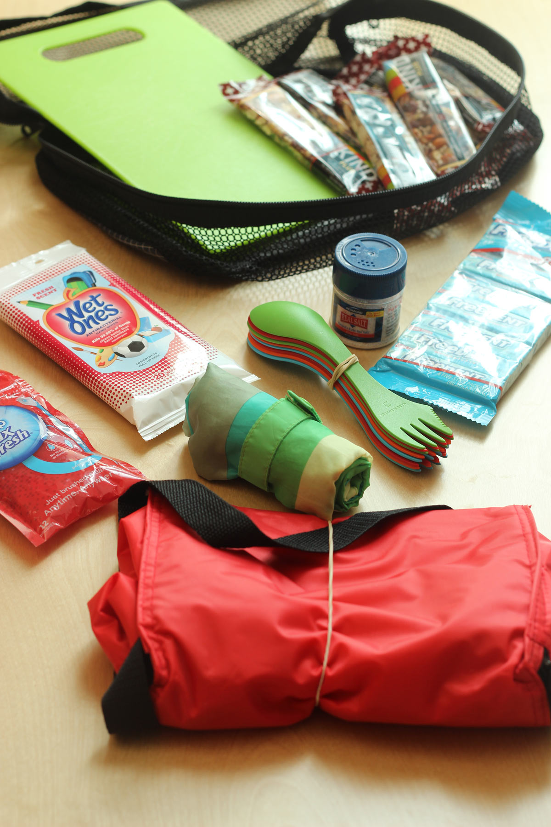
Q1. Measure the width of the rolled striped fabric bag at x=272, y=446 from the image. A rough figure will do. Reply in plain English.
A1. Around 57 mm across.

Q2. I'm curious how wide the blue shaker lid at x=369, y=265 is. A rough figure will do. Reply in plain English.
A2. Roughly 47 mm.

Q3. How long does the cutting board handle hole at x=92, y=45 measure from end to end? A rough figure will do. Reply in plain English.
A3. I'd say 96 mm.

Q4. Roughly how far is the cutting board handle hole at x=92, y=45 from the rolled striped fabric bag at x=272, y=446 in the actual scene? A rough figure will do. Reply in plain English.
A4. The distance is about 553 mm.

